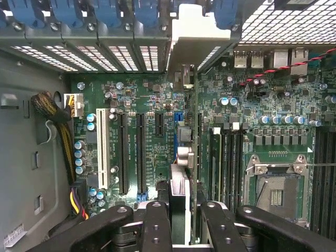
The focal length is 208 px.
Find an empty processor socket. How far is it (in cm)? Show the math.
Location: (276, 191)
Edges: (258, 195), (298, 198)
Span in the image = √((298 - 258)² + (198 - 195)²) = 40 px
Physical span ≈ 4.9 cm
Depth = focal length · physical span / span in the image = 208 · 4.9 / 40 = 25.5 cm
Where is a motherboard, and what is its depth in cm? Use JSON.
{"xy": [273, 105], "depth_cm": 23.2}
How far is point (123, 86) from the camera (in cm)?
22.5
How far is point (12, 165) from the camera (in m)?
0.143
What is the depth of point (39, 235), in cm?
17.3
